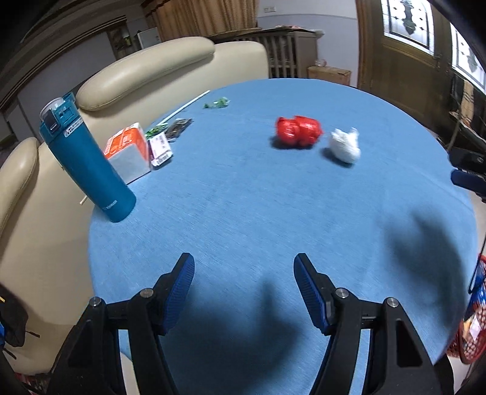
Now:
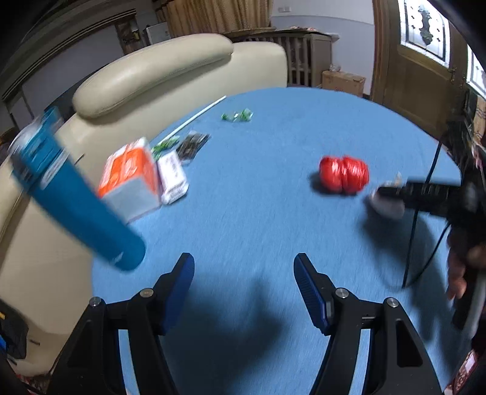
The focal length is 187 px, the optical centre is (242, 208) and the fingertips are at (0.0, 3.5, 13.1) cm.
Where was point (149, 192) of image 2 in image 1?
[141, 158]
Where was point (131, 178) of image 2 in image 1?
[127, 145]
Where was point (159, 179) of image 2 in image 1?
[150, 152]
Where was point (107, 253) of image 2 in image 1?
[103, 202]
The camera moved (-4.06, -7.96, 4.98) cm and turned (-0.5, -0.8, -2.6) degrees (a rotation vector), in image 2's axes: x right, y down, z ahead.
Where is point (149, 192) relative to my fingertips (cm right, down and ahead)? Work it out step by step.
Same point in image 1: (141, 158)
Lens distortion: too large to triangulate
Depth ≈ 25.5 cm
Right of the camera ≈ -14.0 cm
Down from the camera ≈ -2.4 cm
Offset = (right, down, depth) - fingertips = (-14.0, -2.4, 25.5) - (0.0, 3.5, 13.1) = (-14.0, -5.9, 12.4) cm
Is that point where the fingertips would close? no
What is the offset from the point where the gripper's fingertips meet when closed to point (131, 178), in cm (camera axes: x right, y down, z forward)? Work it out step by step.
Same point in image 1: (127, 145)
Lens distortion: too large to triangulate
Depth ≈ 22.4 cm
Right of the camera ≈ -15.5 cm
Down from the camera ≈ -4.2 cm
Offset = (right, down, depth) - fingertips = (-15.5, -4.2, 22.4) - (0.0, 3.5, 13.1) = (-15.5, -7.7, 9.3) cm
Is that point where the fingertips would close? no
